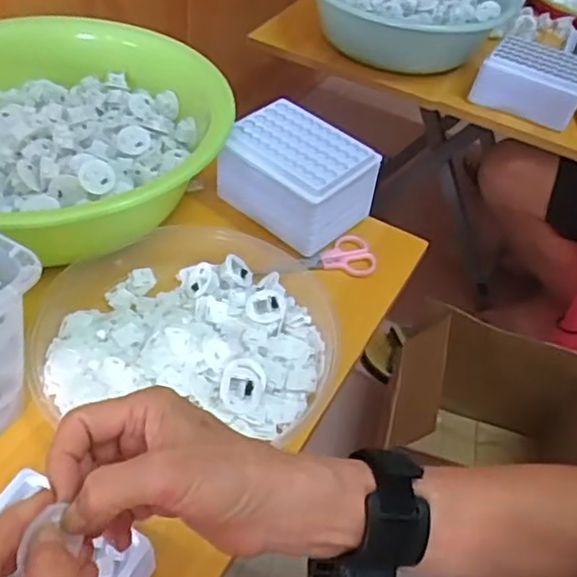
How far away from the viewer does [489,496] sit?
336mm

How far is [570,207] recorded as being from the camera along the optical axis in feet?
3.008

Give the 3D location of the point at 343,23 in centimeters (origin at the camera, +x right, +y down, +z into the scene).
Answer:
(7.2, -34.4, 80.9)

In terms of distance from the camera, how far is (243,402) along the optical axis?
1.582 ft

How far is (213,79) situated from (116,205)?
0.714 feet

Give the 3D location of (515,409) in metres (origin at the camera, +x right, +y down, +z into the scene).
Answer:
(0.360, 0.192, 1.045)

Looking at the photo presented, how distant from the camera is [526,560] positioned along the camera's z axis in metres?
0.335

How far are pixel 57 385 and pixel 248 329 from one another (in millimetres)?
151

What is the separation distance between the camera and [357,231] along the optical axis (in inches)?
25.44

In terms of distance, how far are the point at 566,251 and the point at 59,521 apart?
945 mm

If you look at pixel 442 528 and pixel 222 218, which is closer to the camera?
pixel 442 528

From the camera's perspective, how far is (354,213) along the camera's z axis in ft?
2.055

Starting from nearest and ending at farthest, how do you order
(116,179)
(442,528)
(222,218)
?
1. (442,528)
2. (116,179)
3. (222,218)

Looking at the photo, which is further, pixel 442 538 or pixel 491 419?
pixel 491 419

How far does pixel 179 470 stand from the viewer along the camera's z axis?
0.280m

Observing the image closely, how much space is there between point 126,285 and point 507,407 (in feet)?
2.381

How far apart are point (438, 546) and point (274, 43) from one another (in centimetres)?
76.0

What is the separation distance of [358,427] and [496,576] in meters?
0.787

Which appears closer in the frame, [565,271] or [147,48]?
[147,48]

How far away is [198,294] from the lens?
1.807ft

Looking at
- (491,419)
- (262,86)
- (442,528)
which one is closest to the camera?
(442,528)

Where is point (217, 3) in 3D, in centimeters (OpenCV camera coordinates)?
(-18.0, -71.8, 156.4)

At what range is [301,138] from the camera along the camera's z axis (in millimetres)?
600
